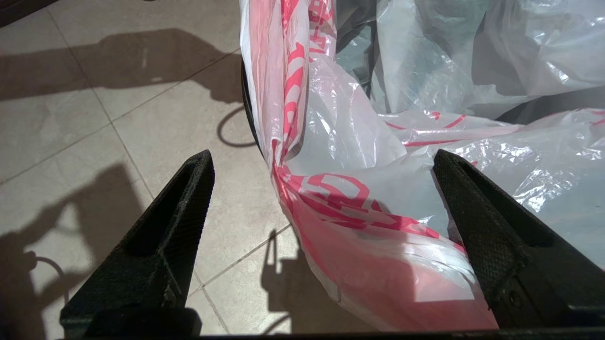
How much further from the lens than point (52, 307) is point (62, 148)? 7.6 cm, approximately.
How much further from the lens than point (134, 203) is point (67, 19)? 11.6 cm, approximately.
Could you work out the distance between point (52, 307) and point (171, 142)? ~27.0 cm
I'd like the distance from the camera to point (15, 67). About 52.9 cm.
